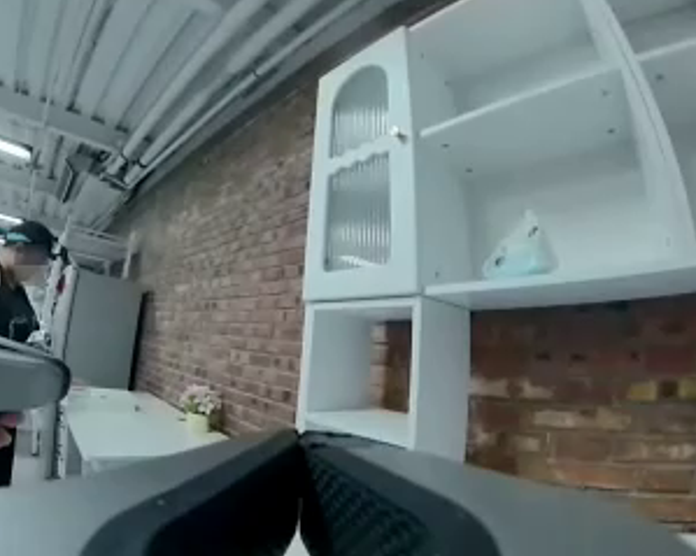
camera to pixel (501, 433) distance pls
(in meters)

0.754 meters.

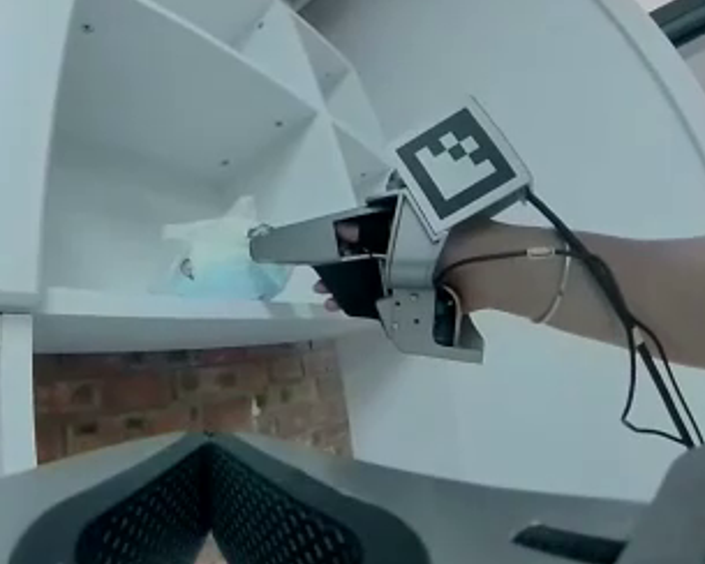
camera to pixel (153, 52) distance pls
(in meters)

0.300 meters.

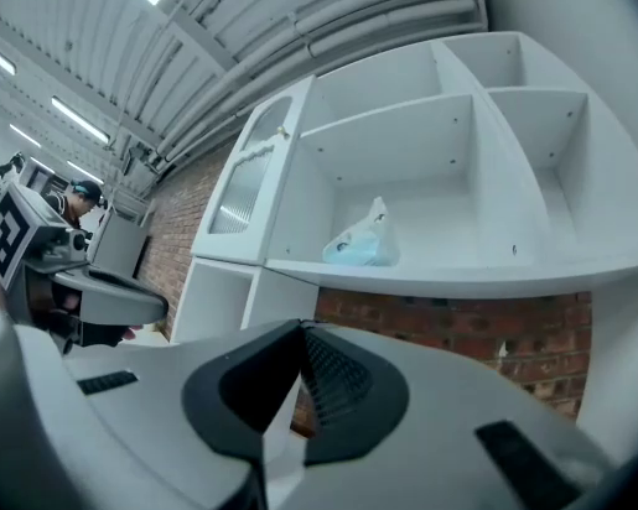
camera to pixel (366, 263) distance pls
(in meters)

0.254 meters.

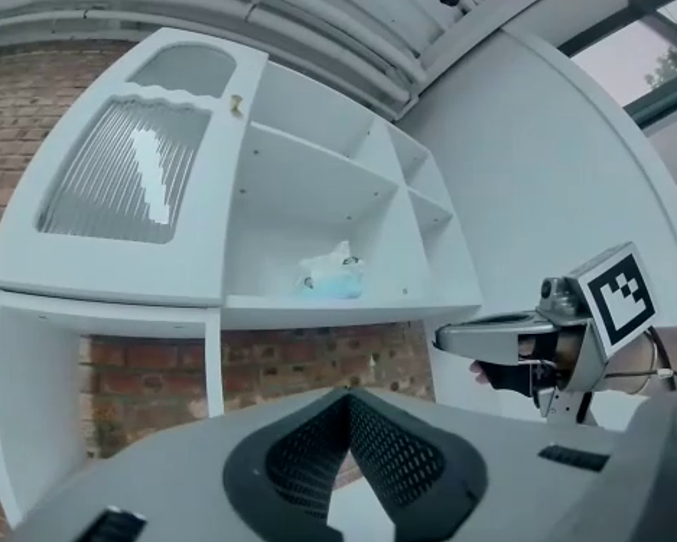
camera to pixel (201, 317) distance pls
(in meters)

0.209 meters.

